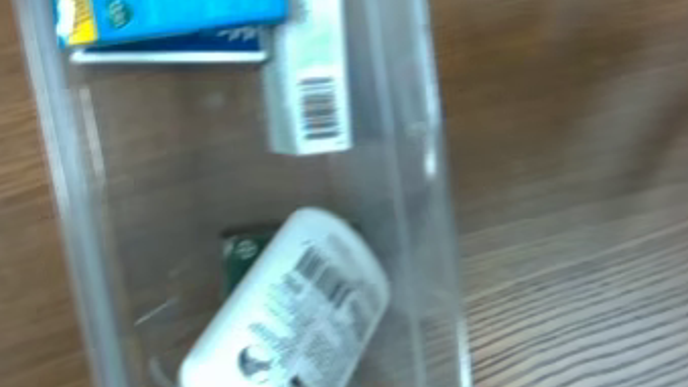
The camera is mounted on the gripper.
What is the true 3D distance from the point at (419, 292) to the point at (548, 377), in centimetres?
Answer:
9.8 cm
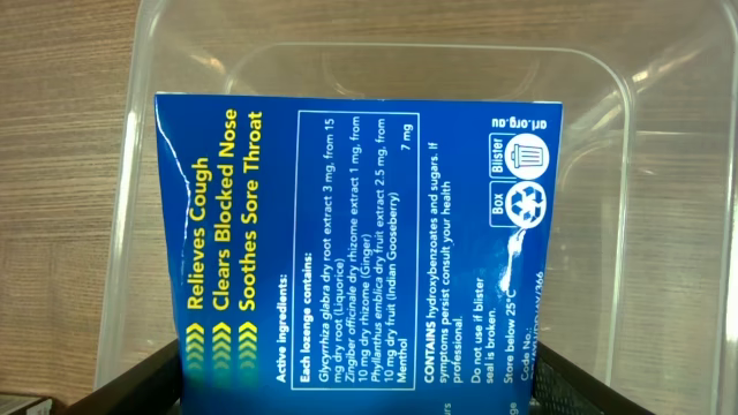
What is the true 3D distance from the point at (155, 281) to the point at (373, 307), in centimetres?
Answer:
17.4 cm
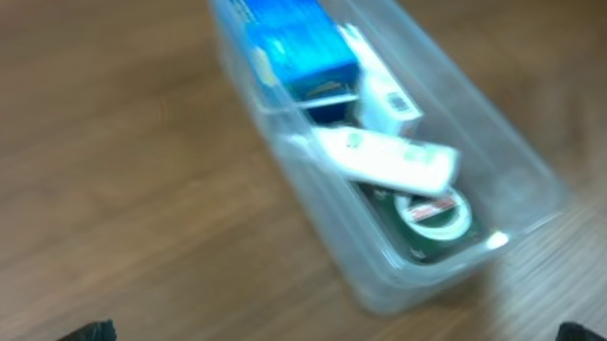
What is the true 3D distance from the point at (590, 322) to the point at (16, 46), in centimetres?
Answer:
54.9 cm
